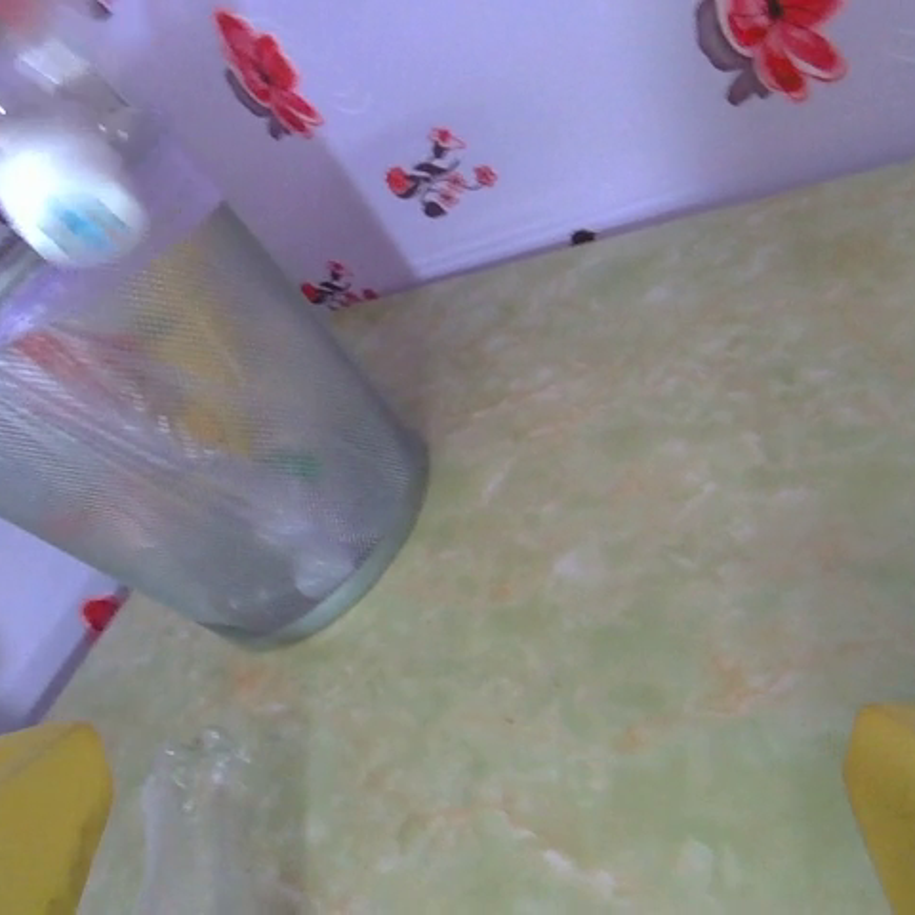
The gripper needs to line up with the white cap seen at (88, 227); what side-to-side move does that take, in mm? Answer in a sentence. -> The lateral offset of the white cap seen at (88, 227) from the gripper fingertips is 172 mm to the left.
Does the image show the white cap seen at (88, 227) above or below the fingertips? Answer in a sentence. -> The white cap seen at (88, 227) appears above the fingertips in the image.
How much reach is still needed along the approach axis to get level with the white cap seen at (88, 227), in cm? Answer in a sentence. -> The white cap seen at (88, 227) lies ahead of the gripper tips, along the gripper axis, by 28.0 cm.
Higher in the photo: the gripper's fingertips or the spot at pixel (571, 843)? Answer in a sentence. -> The gripper's fingertips are higher in the photo.
